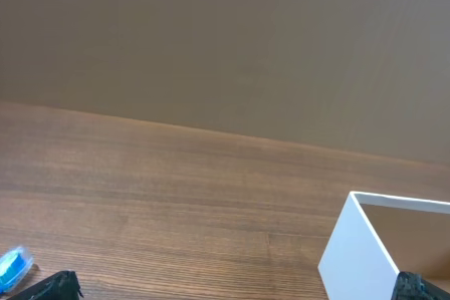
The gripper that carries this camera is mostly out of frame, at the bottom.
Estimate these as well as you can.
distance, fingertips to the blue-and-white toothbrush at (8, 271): 10.0 inches.
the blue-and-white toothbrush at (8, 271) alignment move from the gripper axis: Left by 7.3 inches, down by 4.5 inches.
